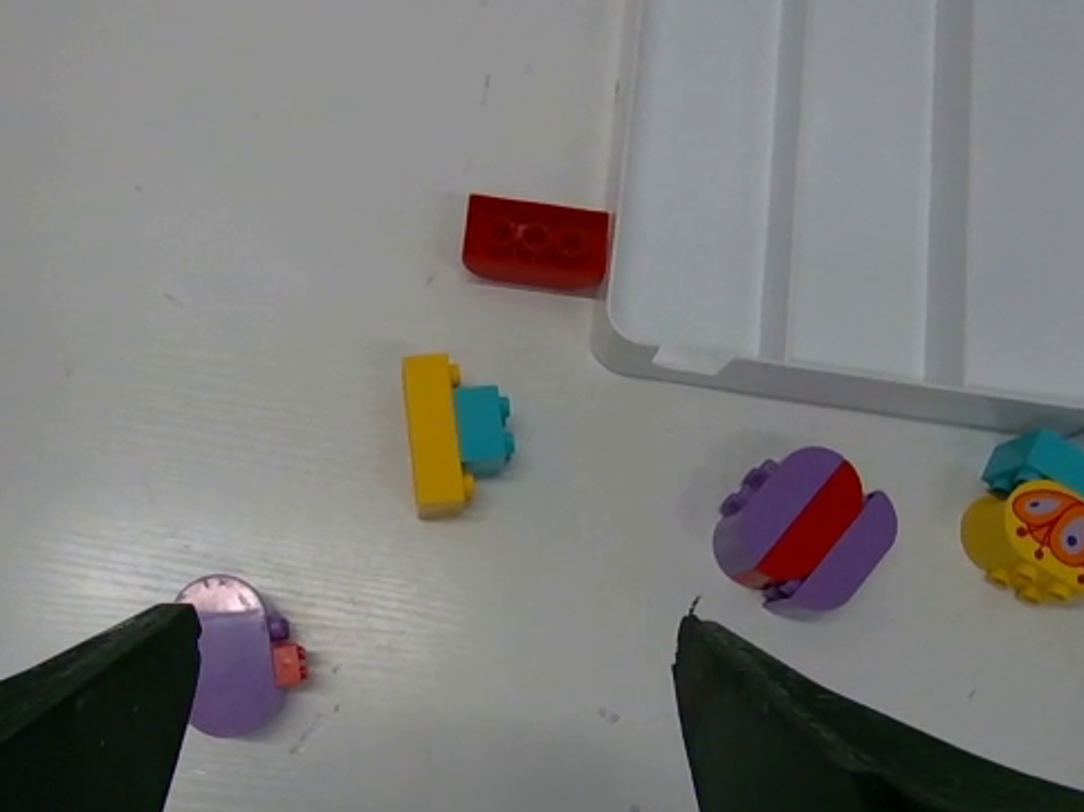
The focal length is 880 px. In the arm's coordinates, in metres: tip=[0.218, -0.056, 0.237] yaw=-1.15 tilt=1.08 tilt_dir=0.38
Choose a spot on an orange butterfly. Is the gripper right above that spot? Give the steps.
Orange butterfly: at (1082, 534)
Going straight down, the gripper lands at: (405, 678)
Offset right in the image ≈ 0.286 m
Offset up in the image ≈ 0.063 m
Image right, in the arm's axes = (cos(yaw), sin(yaw)) = (cos(-1.15), sin(-1.15)) = (0.408, -0.913)
Image up, in the arm's axes = (-sin(yaw), cos(yaw)) = (0.913, 0.408)
Move = offset right × image right + offset up × image up = 0.286 × (0.408, -0.913) + 0.063 × (0.913, 0.408) = (0.174, -0.235) m
Goal = tip + move = (0.218, -0.056) + (0.174, -0.235) = (0.392, -0.291) m
Length of the move = √(0.174² + (-0.235)²) = 0.292 m
Lined up (within 0.02 m)? 0.292 ≥ 0.02, so no
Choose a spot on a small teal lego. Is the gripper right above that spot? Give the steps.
Small teal lego: at (1037, 456)
Going straight down, the gripper lands at: (405, 678)
Offset right in the image ≈ 0.269 m
Offset up in the image ≈ 0.097 m
Image right, in the arm's axes = (cos(yaw), sin(yaw)) = (cos(-1.15), sin(-1.15)) = (0.408, -0.913)
Image up, in the arm's axes = (-sin(yaw), cos(yaw)) = (0.913, 0.408)
Move = offset right × image right + offset up × image up = 0.269 × (0.408, -0.913) + 0.097 × (0.913, 0.408) = (0.198, -0.206) m
Goal = tip + move = (0.218, -0.056) + (0.198, -0.206) = (0.416, -0.262) m
Length of the move = √(0.198² + (-0.206)²) = 0.286 m
Lined up (within 0.02 m)? 0.286 ≥ 0.02, so no
